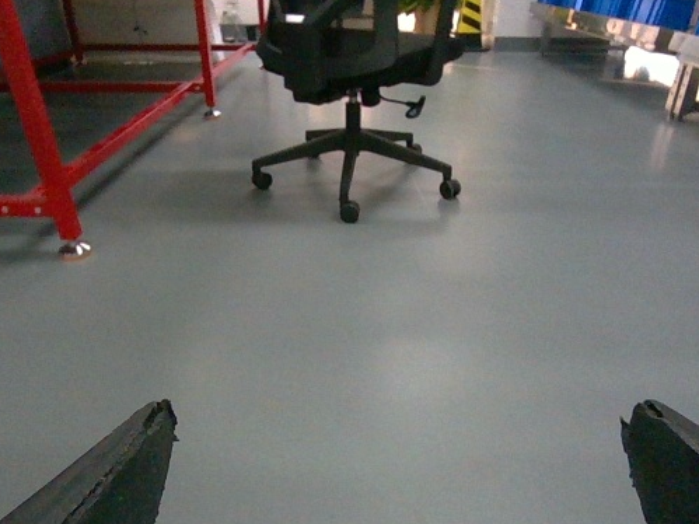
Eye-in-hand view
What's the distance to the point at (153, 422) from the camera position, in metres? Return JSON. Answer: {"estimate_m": 0.09}
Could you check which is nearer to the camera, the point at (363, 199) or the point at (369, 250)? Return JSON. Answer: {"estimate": "point at (369, 250)"}
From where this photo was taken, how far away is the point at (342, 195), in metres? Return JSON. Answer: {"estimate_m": 1.60}
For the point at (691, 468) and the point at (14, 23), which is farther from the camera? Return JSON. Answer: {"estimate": "point at (14, 23)"}
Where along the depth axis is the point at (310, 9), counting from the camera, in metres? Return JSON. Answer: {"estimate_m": 1.54}
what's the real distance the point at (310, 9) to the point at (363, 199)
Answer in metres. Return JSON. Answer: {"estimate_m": 0.55}
